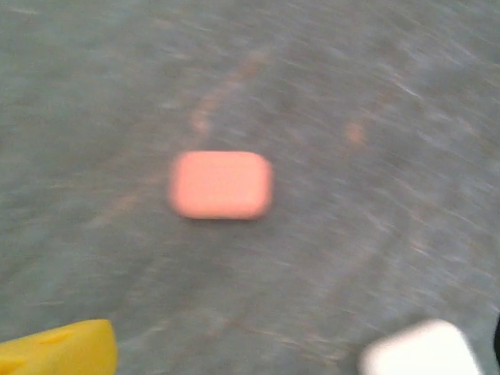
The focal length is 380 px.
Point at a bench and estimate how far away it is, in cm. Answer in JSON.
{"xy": [428, 101], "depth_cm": 29.3}
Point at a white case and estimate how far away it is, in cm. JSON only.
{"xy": [421, 371], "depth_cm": 19.5}
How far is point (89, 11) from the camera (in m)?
0.321
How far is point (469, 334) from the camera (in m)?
0.221
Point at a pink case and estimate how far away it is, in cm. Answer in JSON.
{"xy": [222, 185], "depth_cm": 23.5}
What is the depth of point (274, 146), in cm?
27.0
